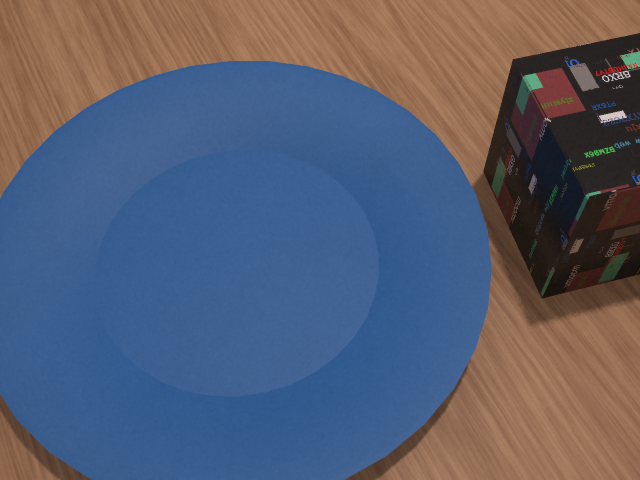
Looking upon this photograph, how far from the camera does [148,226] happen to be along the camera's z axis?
0.364 metres

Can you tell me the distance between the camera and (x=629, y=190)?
287mm

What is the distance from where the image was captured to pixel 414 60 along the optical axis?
42.2 centimetres

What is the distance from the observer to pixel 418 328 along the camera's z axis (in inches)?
12.93

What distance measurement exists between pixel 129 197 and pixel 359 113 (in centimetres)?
11.3

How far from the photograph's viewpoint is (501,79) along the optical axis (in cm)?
41.4

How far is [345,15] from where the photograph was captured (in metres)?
0.440

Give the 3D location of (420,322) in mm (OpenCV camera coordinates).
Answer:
(40, 33, 330)

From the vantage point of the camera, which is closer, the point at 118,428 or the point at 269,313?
the point at 118,428

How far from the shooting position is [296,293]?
0.346 metres

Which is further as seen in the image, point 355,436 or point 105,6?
point 105,6

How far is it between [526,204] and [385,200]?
6.2cm

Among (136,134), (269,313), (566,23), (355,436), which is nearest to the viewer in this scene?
(355,436)

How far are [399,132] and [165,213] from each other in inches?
4.45

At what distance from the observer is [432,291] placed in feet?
1.105

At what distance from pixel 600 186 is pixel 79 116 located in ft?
0.770

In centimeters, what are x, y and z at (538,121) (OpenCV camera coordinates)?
(8.3, -4.5, 31.0)
